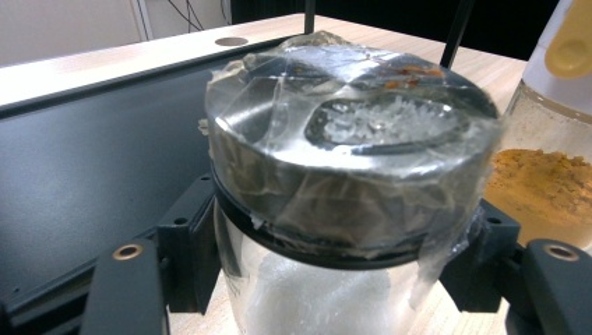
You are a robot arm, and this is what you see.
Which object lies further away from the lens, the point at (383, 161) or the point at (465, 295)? the point at (465, 295)
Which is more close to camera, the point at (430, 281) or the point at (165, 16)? the point at (430, 281)
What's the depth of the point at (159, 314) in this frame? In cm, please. 5.1 cm
